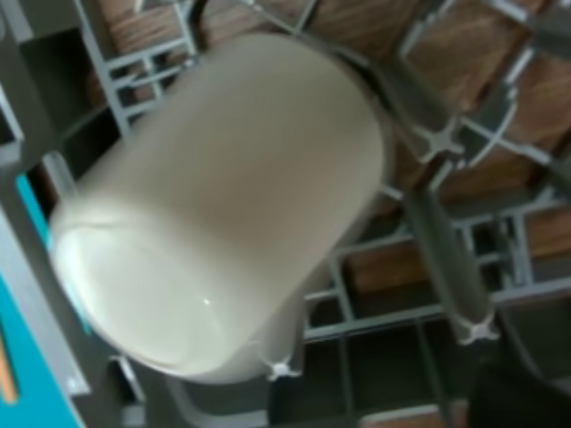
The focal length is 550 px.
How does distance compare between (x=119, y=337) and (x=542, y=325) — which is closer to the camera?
(x=119, y=337)

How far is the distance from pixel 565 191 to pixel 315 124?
0.10m

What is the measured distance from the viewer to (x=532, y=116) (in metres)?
0.21

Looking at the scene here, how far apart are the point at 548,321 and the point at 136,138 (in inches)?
6.77

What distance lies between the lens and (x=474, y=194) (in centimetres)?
22.4

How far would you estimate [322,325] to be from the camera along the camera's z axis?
240 millimetres

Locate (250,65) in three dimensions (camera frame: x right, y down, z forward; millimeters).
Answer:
(-10, -42, 154)

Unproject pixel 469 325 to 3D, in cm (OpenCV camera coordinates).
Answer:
(4.5, 2.7, 14.6)

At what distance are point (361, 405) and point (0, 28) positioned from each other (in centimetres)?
17.4

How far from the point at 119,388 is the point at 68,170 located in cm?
6.9

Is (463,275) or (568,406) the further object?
(463,275)

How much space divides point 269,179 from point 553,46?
105mm

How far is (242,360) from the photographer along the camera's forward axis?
132mm

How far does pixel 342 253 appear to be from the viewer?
229 mm

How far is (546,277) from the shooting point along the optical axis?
9.03 inches

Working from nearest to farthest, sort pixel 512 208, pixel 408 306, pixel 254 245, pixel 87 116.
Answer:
pixel 254 245
pixel 87 116
pixel 512 208
pixel 408 306

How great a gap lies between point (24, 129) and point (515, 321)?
19.1 centimetres

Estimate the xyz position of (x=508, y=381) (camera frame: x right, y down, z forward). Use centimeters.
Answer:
(3.3, 2.5, 8.9)

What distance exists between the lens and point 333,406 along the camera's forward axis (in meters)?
0.21

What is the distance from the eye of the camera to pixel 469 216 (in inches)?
8.61

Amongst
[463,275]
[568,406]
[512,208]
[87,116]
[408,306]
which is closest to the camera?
[568,406]

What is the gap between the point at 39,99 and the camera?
154 millimetres
